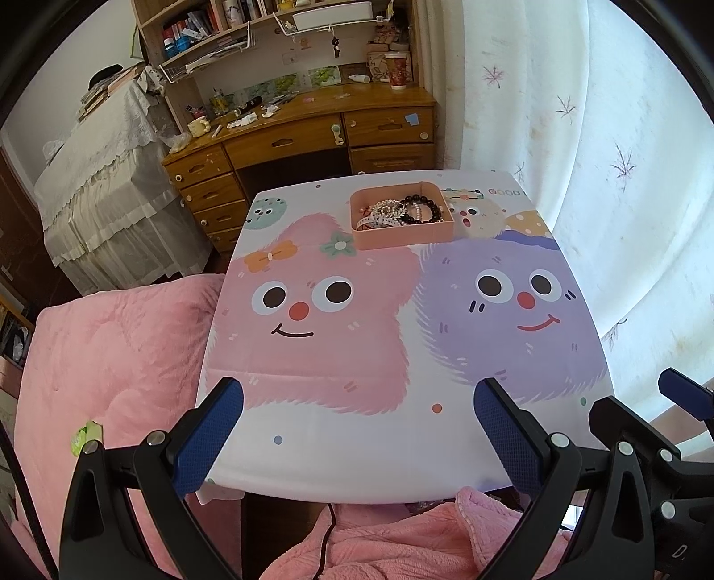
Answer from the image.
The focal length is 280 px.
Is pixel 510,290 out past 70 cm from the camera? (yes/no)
no
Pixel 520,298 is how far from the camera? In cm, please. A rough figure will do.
I'd estimate 38 cm.
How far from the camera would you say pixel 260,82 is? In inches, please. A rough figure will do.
Somewhere near 41 in.
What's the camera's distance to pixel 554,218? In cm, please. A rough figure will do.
43 cm from the camera.
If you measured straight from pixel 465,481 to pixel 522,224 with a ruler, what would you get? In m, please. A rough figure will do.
Estimated: 0.47 m.
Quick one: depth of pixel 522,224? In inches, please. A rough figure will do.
The camera is 18 in from pixel 522,224.
